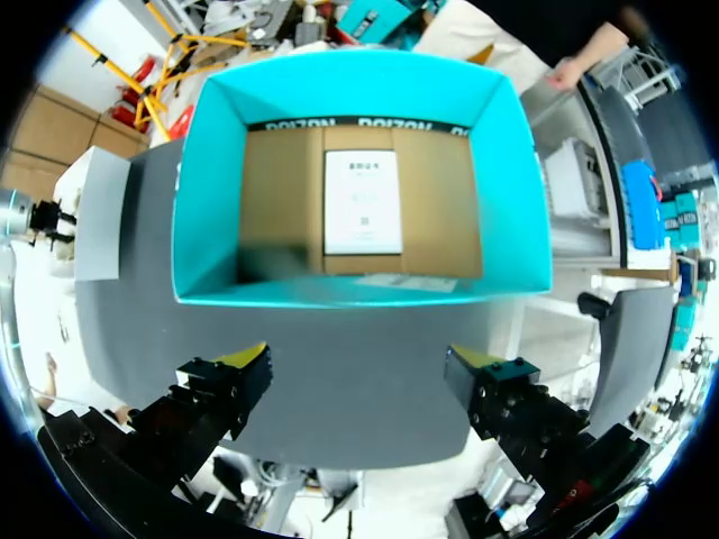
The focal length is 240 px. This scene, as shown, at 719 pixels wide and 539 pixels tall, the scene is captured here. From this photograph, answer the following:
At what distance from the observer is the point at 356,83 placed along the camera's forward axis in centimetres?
24.8

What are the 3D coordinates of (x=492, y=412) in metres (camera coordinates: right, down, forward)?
(0.047, 0.053, 0.064)

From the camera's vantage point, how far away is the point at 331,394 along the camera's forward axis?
1.145ft

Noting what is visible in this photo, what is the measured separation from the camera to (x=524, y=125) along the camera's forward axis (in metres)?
0.194

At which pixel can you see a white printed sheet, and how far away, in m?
[363, 203], 0.345 m

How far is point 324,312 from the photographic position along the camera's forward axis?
347 millimetres

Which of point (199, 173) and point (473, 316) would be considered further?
point (473, 316)

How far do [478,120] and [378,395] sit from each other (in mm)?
476

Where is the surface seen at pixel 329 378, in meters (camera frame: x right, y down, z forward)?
(-0.050, 0.180, 0.348)

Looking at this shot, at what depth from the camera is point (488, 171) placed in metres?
0.300

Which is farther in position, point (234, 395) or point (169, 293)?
point (169, 293)

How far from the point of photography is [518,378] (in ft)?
0.217

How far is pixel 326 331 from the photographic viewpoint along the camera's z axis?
347mm

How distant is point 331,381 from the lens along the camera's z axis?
0.349 meters

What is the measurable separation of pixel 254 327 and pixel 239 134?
1.036 feet

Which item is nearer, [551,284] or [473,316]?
[551,284]

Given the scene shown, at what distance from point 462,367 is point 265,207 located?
0.342 m

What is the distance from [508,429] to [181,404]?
0.351 ft
